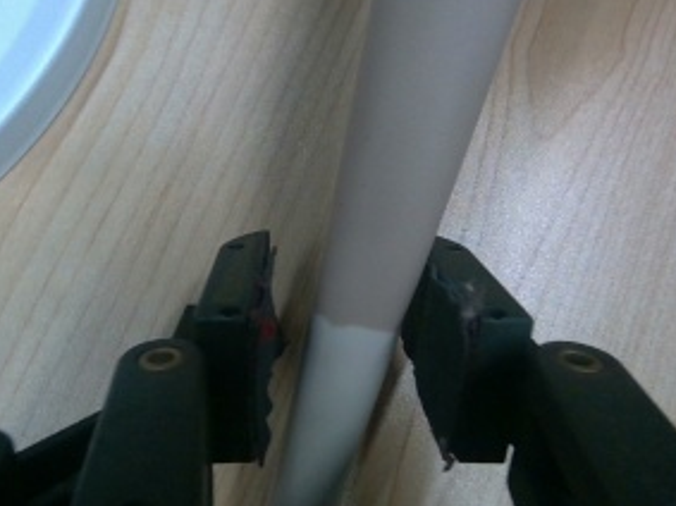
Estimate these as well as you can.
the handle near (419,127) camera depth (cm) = 6.3
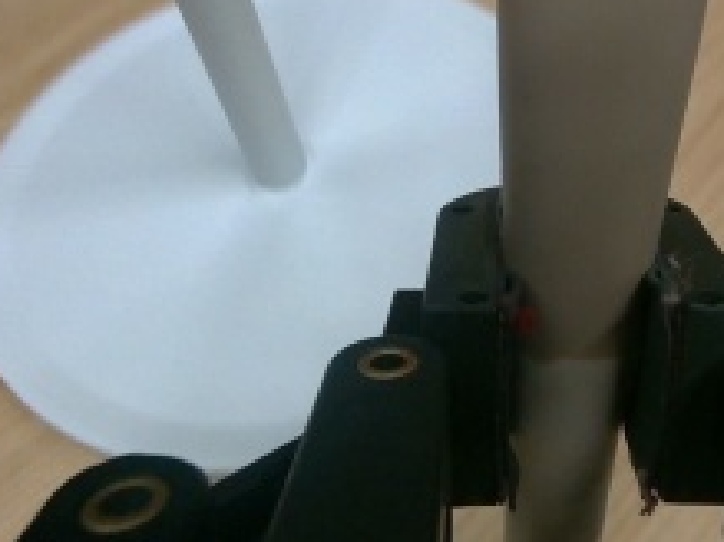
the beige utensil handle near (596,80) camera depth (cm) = 6.0
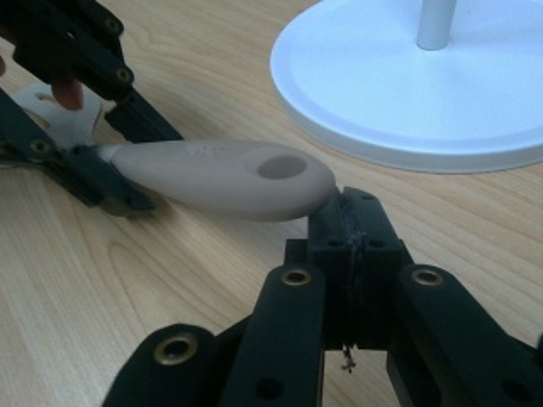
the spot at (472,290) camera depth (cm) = 13.2
